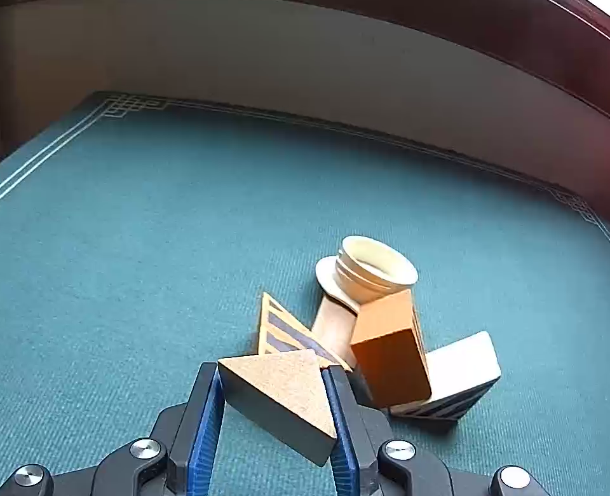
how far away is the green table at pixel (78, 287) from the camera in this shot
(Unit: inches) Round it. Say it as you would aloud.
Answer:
Eight inches
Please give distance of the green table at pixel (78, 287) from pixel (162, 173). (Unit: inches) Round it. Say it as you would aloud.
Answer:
Six inches
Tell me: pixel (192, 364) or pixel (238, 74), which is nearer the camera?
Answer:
Pixel (192, 364)
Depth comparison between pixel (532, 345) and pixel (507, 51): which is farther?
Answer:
Pixel (507, 51)
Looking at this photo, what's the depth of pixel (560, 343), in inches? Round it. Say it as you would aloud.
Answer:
Ten inches
